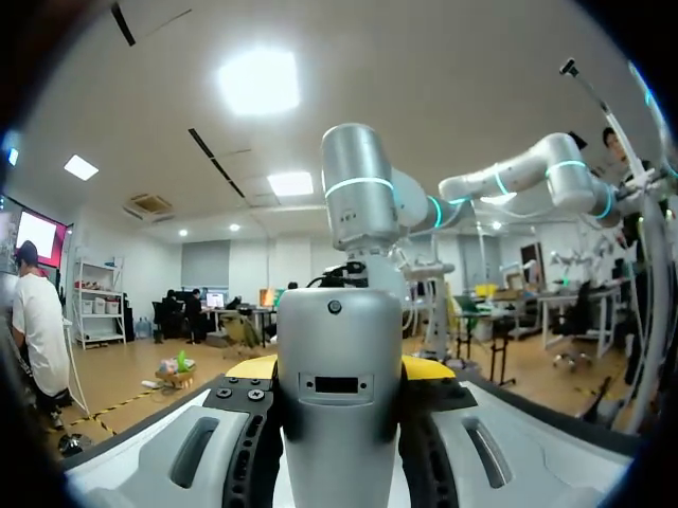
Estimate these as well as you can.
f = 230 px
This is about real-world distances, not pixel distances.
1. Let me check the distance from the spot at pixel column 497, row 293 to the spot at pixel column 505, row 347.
2.51 m
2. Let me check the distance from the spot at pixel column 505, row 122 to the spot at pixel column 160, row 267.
6.83 m
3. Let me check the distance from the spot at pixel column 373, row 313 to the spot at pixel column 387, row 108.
2.25 m
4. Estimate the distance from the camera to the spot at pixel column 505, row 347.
1.53 m
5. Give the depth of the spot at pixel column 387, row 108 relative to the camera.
1.73 m
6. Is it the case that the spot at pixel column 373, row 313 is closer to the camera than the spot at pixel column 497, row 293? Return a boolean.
true
